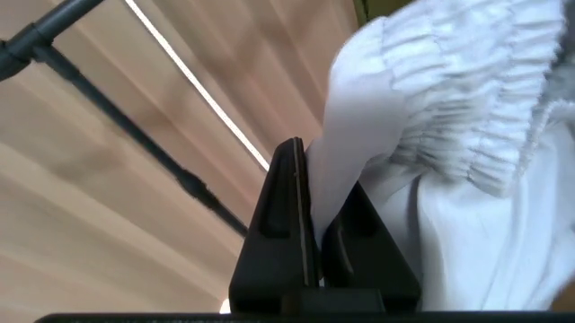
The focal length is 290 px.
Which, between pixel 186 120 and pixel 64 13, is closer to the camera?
pixel 64 13

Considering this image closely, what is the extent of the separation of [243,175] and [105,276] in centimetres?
52.8

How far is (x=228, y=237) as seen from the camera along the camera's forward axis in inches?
42.66

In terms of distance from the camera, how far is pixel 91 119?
0.674 metres

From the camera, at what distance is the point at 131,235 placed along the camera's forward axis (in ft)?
2.857

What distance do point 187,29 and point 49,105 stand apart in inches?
13.52

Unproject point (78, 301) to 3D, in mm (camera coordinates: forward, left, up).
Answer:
(884, 633, -433)

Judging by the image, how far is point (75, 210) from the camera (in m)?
0.750

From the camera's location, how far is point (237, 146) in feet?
2.782

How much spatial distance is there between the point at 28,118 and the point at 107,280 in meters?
0.556

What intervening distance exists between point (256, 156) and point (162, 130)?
0.269 m

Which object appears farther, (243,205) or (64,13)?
(243,205)

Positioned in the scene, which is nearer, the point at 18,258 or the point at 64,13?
the point at 64,13

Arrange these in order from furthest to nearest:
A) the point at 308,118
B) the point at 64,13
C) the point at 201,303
the point at 201,303 → the point at 308,118 → the point at 64,13

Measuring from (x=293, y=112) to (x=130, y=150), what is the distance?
446 millimetres

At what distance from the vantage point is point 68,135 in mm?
662

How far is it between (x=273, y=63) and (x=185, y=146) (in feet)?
1.095

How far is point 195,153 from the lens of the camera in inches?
33.18

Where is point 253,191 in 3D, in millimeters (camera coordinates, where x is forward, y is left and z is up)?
(1008, 107, -104)

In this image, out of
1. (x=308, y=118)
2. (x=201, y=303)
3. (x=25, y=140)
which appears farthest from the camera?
(x=201, y=303)

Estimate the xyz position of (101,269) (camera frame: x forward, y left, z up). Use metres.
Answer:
(0.875, 0.554, -0.329)

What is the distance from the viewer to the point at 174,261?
1.001 metres

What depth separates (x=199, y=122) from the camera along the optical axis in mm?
777
